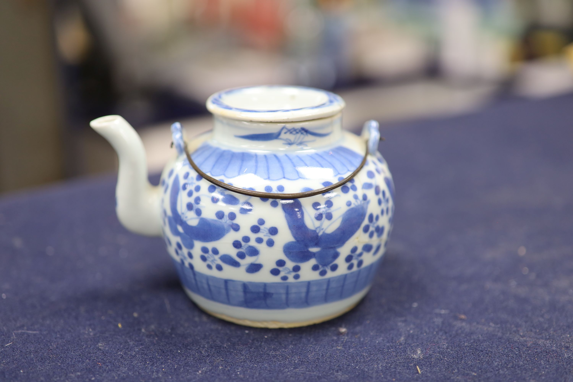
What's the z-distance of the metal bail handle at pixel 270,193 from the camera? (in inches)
It's about 17.0 inches away.

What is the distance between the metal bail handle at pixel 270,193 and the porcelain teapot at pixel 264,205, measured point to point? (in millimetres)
It comes to 7 millimetres.

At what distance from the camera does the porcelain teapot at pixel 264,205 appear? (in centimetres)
The camera is 43.4 centimetres from the porcelain teapot at pixel 264,205.

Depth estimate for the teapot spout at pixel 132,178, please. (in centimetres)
The depth is 46.9 centimetres.

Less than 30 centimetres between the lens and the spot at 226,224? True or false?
false

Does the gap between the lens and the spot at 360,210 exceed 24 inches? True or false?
false

